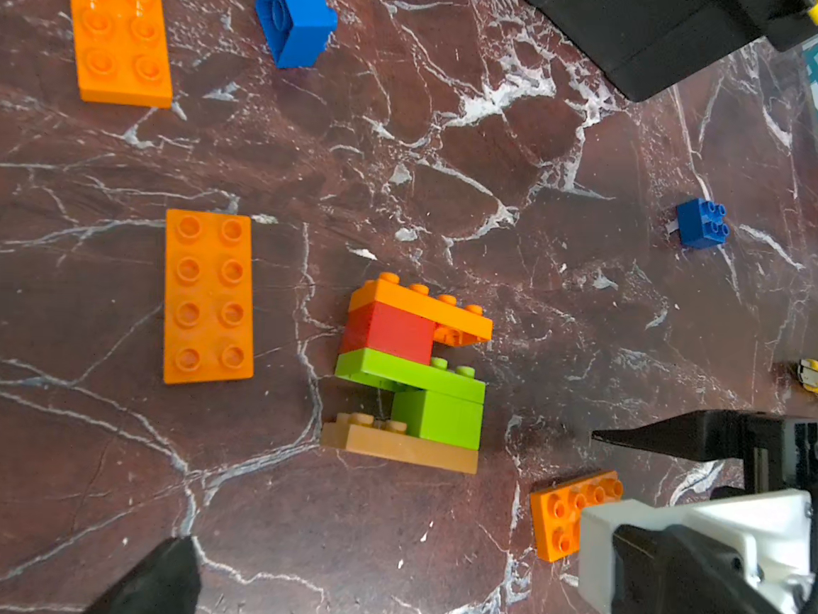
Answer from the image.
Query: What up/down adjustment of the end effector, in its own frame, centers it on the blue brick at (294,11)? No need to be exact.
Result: In the eye-in-hand camera, the up/down gap between the gripper's aim and the blue brick at (294,11) is 94 mm up.
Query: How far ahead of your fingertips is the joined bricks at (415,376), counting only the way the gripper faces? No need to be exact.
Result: Projected onto the approach axis, the distance from the fingertips to the joined bricks at (415,376) comes to 105 mm.
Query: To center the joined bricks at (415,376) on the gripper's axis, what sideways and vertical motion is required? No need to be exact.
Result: The in-plane displacement from the gripper axis to the joined bricks at (415,376) amounts to 4 mm left and 38 mm down.
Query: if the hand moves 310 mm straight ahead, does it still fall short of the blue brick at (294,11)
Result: No.
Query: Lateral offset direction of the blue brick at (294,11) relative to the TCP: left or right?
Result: To line up with the blue brick at (294,11), the gripper must shift left.
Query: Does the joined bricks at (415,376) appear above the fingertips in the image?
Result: Yes.
